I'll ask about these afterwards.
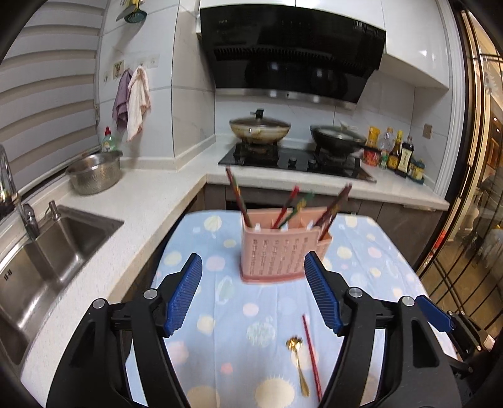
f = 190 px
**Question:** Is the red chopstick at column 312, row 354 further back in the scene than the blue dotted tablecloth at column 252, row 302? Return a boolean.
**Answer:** False

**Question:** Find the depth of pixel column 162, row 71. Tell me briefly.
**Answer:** 0.567 metres, roughly.

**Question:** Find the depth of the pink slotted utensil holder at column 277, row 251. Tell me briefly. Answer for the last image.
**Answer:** The pink slotted utensil holder at column 277, row 251 sits about 0.346 metres away.

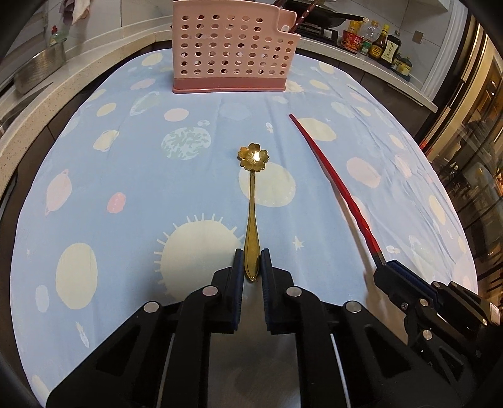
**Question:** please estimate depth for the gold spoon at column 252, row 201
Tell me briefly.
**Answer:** 0.153 metres, roughly.

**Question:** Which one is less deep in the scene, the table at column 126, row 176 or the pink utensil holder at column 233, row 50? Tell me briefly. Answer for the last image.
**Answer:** The table, I think.

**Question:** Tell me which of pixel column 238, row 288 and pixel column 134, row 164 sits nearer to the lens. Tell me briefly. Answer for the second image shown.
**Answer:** Pixel column 238, row 288 is closer to the camera.

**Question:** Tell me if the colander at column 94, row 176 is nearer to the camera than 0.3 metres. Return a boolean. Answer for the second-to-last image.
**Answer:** False

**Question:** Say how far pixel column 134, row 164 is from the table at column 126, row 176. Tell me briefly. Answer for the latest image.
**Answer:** Around 0.015 metres.

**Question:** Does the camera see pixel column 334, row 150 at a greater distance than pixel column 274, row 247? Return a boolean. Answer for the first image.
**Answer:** True

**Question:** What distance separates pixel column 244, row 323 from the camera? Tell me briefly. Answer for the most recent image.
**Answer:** Around 0.103 metres.

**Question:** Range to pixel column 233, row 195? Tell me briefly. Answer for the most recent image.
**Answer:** The depth is 0.153 metres.

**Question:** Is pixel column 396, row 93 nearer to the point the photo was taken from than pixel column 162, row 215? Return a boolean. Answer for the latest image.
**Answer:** False

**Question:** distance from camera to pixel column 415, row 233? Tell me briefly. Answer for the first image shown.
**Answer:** I'd estimate 0.787 metres.

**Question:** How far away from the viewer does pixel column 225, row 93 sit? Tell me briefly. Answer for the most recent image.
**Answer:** About 0.246 metres from the camera.

